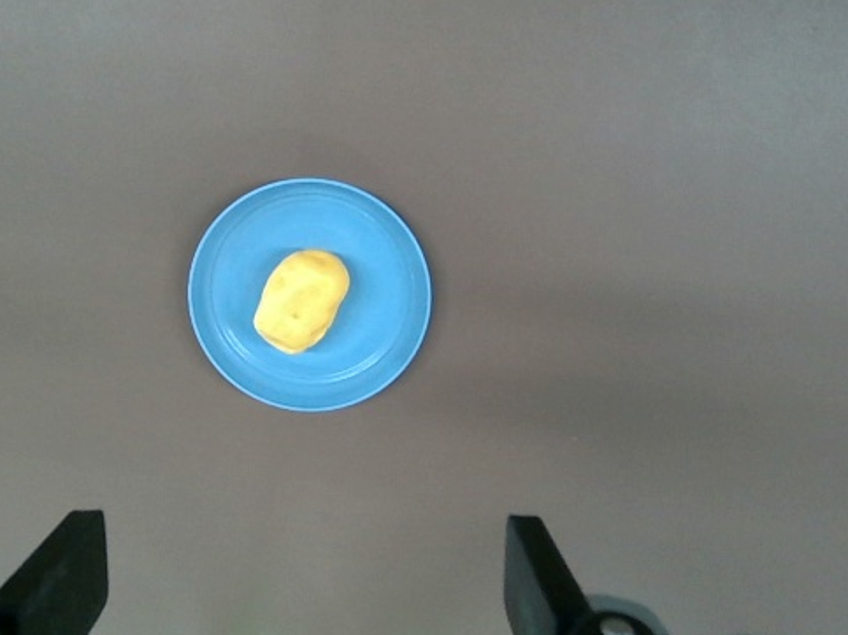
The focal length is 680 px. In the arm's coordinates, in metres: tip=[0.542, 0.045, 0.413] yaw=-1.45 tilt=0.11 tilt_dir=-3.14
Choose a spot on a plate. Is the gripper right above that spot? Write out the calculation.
Plate: at (288, 216)
Where the gripper would land: (345, 240)
Offset right in the image ≈ -0.047 m
Offset up in the image ≈ 0.021 m
Image right, in the arm's axes = (cos(yaw), sin(yaw)) = (cos(-1.45), sin(-1.45)) = (0.121, -0.993)
Image up, in the arm's axes = (-sin(yaw), cos(yaw)) = (0.993, 0.121)
Move = offset right × image right + offset up × image up = -0.047 × (0.121, -0.993) + 0.021 × (0.993, 0.121) = (0.015, 0.049) m
Target = tip + move = (0.542, 0.045) + (0.015, 0.049) = (0.557, 0.094) m
Distance to move = √(0.015² + 0.049²) = 0.051 m
Lined up (within 0.02 m)? 0.051 ≥ 0.02, so no
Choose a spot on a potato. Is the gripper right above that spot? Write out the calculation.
Potato: at (308, 286)
Where the gripper would land: (345, 240)
Offset right in the image ≈ -0.030 m
Offset up in the image ≈ -0.029 m
Image right, in the arm's axes = (cos(yaw), sin(yaw)) = (cos(-1.45), sin(-1.45)) = (0.121, -0.993)
Image up, in the arm's axes = (-sin(yaw), cos(yaw)) = (0.993, 0.121)
Move = offset right × image right + offset up × image up = -0.030 × (0.121, -0.993) + (-0.029) × (0.993, 0.121) = (-0.032, 0.026) m
Target = tip + move = (0.542, 0.045) + (-0.032, 0.026) = (0.510, 0.071) m
Distance to move = √((-0.032)² + 0.026²) = 0.041 m
Lined up (within 0.02 m)? 0.041 ≥ 0.02, so no
